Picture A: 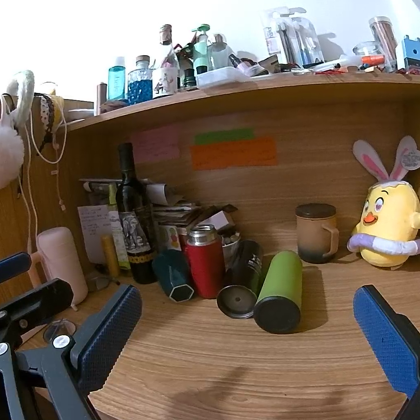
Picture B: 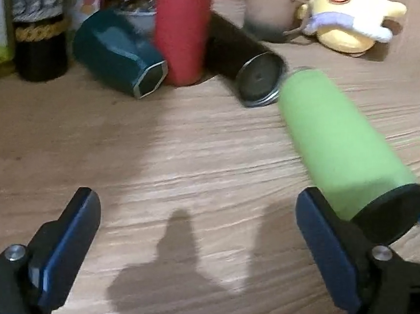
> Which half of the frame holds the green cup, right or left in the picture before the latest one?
right
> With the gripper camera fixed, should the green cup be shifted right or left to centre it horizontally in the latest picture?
right
